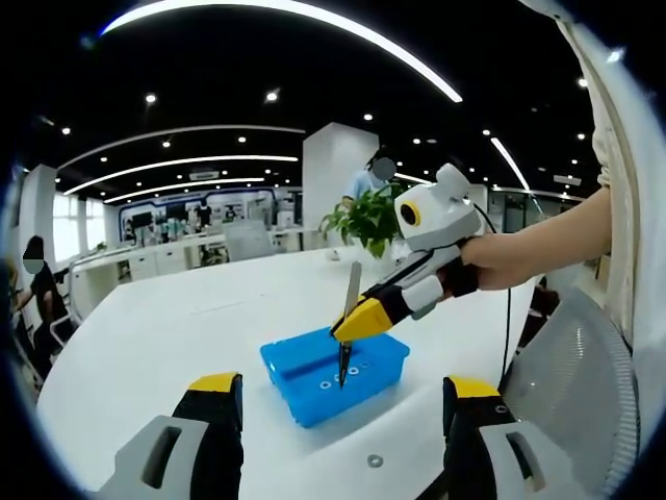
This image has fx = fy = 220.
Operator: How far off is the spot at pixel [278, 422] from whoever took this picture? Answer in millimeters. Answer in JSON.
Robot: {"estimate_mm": 203}
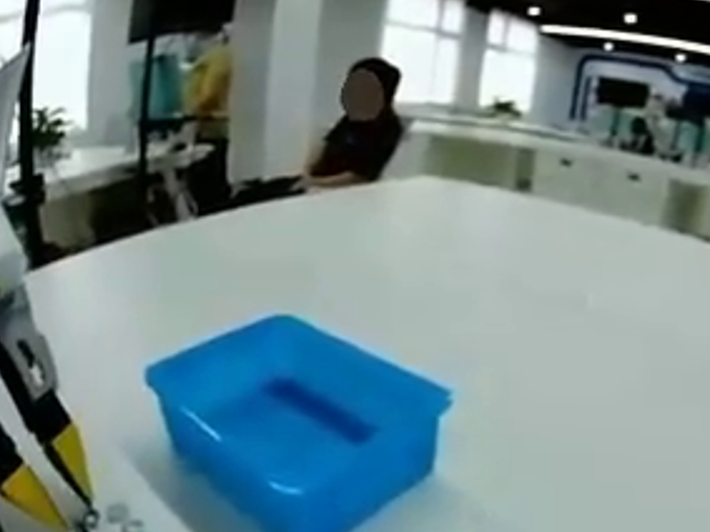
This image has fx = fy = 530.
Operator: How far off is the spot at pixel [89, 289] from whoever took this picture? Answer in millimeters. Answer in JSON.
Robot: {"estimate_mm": 636}
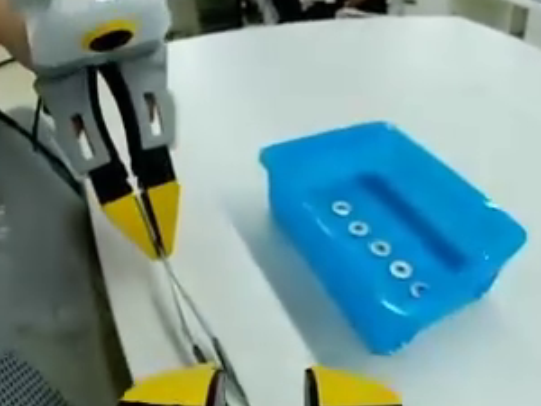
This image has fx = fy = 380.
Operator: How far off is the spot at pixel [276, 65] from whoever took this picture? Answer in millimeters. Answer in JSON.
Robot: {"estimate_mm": 583}
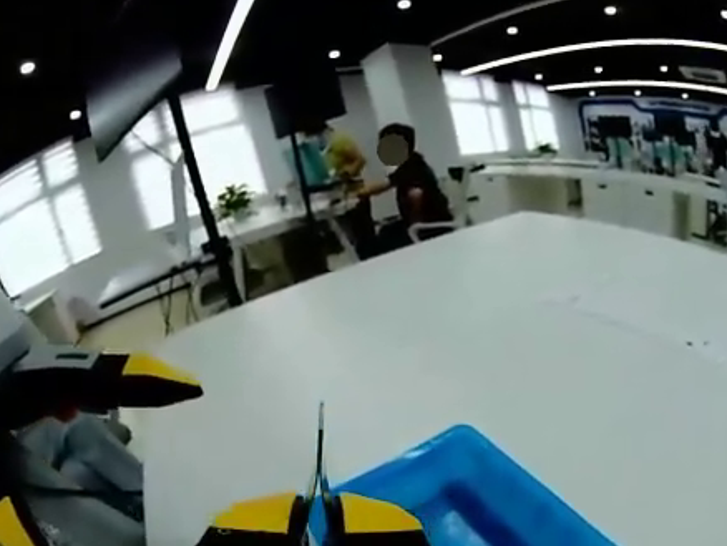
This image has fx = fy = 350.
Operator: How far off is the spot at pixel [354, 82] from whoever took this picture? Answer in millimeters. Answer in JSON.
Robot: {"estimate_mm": 4468}
